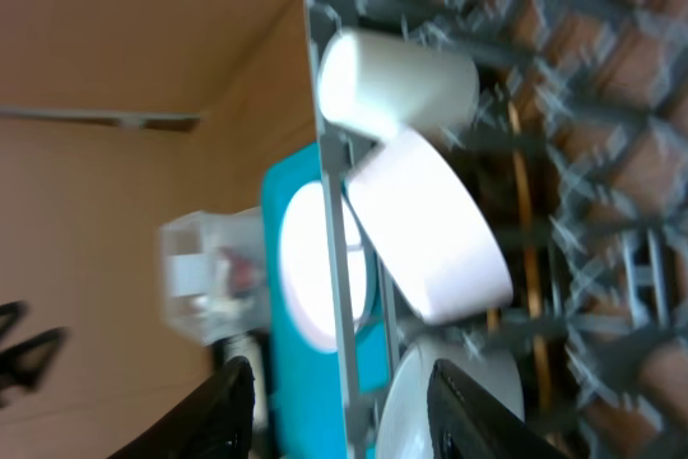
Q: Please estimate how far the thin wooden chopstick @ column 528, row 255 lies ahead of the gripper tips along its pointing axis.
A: approx. 14.9 centimeters
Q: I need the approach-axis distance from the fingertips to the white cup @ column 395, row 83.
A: approx. 18.8 centimeters
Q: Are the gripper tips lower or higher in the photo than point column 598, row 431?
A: higher
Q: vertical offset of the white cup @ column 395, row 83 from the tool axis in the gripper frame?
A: up by 4.7 centimeters
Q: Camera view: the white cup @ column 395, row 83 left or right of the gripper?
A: right
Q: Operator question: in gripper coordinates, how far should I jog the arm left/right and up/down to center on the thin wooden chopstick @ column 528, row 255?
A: right by 11.4 centimeters; down by 4.8 centimeters
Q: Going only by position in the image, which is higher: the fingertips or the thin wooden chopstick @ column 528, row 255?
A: the thin wooden chopstick @ column 528, row 255
